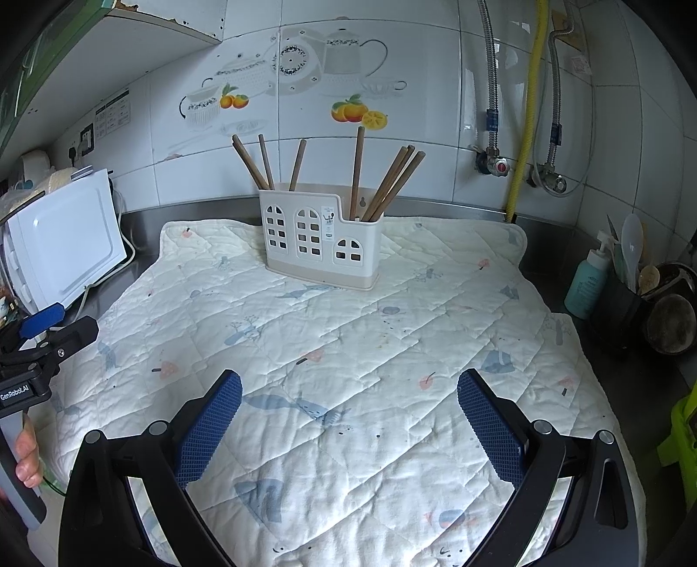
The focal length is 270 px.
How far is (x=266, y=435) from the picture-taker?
20.6cm

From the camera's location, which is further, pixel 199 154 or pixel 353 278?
pixel 199 154

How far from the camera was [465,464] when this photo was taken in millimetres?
178

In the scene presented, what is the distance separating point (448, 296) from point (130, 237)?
77.5 cm

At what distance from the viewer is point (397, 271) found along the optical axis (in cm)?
45.6

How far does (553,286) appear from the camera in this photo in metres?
0.44

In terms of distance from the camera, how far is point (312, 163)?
0.45 m

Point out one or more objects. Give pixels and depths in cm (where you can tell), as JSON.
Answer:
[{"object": "yellow hose", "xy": [531, 109], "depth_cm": 29.7}, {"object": "tiled wall", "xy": [436, 87], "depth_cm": 34.6}, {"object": "wooden chopsticks", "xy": [392, 183], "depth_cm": 29.2}, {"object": "quilted mat", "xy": [392, 349], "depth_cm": 30.0}, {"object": "teal pump bottle", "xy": [586, 284]}, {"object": "cream caddy", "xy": [320, 244], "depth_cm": 38.6}]

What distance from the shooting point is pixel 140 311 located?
343 millimetres

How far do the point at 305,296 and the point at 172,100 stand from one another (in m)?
0.53

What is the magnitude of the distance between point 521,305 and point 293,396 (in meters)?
0.36

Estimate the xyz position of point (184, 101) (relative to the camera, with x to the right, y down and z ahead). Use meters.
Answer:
(-0.342, -0.409, 0.372)

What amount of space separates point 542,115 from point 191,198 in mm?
744

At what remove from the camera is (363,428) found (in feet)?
0.70

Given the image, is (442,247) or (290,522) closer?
(290,522)

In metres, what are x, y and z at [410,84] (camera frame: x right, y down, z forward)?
(0.108, -0.368, 0.350)

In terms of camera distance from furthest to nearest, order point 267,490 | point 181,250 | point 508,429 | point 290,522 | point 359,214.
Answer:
point 181,250
point 359,214
point 267,490
point 290,522
point 508,429

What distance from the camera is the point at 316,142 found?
1.402 ft
